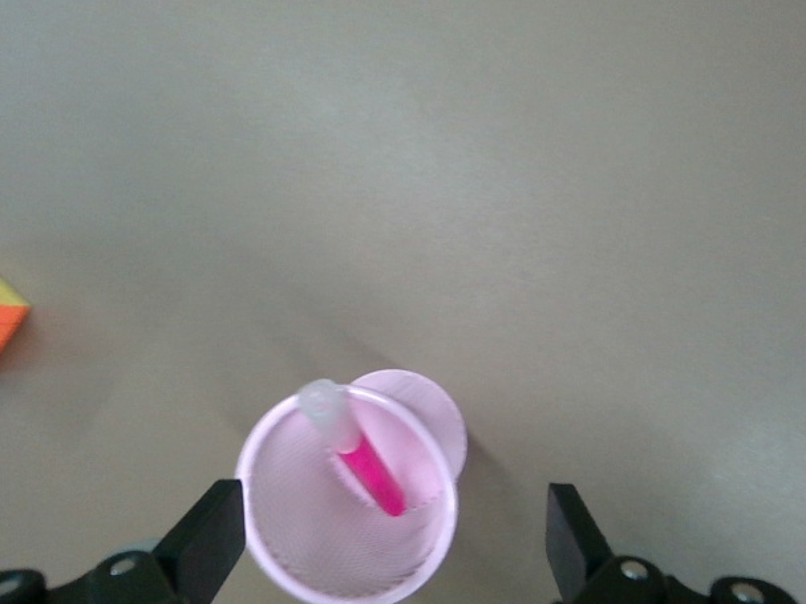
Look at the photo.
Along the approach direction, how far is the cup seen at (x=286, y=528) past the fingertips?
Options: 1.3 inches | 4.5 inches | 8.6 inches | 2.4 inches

2.4 inches

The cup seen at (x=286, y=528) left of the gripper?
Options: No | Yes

Yes

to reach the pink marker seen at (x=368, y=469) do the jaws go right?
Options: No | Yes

No

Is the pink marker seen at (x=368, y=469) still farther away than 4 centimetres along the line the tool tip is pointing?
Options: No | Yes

Yes

